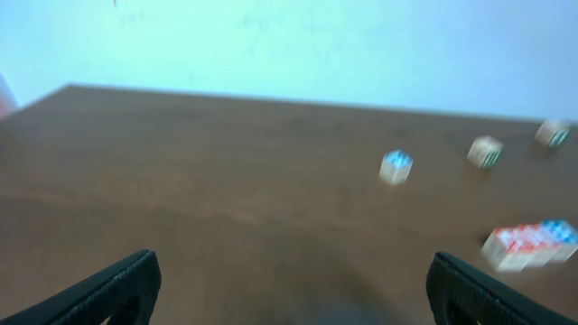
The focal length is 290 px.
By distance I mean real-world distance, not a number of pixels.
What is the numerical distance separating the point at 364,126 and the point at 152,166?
371 millimetres

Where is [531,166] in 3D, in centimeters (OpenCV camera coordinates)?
(38.7, 0.6, 46.7)

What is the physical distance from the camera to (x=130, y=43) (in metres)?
0.64

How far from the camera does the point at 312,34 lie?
58.8cm

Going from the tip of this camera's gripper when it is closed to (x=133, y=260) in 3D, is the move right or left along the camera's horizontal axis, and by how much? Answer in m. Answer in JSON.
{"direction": "left", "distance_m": 0.044}

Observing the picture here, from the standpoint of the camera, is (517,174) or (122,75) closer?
(517,174)

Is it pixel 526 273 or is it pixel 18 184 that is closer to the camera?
pixel 526 273

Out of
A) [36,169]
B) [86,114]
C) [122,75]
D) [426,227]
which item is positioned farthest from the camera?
[122,75]

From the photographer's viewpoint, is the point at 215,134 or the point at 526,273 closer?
the point at 526,273

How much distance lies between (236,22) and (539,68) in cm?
60.7

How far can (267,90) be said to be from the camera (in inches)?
26.12

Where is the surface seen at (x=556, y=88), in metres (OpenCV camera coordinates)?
(0.535, -0.151, 0.584)

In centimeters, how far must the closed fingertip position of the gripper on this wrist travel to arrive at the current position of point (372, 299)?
22.2

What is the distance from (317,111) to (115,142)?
1.210 ft

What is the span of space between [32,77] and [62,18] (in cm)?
19.8

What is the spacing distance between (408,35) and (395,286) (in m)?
0.48

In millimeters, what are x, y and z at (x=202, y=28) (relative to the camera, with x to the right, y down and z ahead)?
(-184, -279, 605)

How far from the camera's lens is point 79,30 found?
0.64m

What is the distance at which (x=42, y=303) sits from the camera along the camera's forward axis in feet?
0.20

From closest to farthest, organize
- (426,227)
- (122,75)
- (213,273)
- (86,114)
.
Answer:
1. (213,273)
2. (426,227)
3. (86,114)
4. (122,75)

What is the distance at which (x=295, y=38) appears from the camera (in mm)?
595

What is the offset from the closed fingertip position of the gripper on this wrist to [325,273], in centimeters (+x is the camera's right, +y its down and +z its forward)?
(3.6, 8.0, 20.4)

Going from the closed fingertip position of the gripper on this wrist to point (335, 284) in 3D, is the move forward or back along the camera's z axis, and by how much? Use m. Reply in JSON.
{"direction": "forward", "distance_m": 0.195}

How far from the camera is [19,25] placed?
0.65m

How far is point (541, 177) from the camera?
1.456 feet

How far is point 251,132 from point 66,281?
0.33 m

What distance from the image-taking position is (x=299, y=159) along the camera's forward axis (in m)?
0.46
